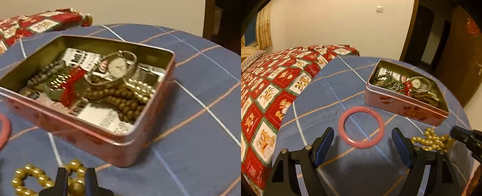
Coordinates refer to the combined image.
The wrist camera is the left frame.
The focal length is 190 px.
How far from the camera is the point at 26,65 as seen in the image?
25.5 cm

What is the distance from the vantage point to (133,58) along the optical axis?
0.791ft

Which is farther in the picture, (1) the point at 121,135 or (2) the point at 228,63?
(2) the point at 228,63

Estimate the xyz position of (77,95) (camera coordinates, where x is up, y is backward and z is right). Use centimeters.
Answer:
(0.3, -23.5, -5.4)

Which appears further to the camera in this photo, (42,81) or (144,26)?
(144,26)

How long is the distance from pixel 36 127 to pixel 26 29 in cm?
39.5

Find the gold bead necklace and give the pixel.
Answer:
(29, 184)

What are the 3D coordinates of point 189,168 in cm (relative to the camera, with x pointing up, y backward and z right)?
(-6.3, -16.4, 6.9)

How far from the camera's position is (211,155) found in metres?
0.17

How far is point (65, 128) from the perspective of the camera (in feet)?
0.57

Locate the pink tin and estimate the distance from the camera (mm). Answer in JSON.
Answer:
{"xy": [66, 126], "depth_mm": 167}

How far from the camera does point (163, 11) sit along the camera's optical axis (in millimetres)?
1262

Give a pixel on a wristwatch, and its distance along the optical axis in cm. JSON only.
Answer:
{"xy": [117, 67], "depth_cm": 25.3}

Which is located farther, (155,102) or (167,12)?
(167,12)

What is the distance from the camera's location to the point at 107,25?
405 mm

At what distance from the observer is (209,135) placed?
7.46 inches

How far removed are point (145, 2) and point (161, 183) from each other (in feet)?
4.47

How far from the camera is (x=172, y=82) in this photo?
0.25 m

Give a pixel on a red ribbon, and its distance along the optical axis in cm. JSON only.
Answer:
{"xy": [71, 84], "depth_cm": 22.6}

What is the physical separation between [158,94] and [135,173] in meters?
0.08

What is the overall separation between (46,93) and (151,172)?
170 mm
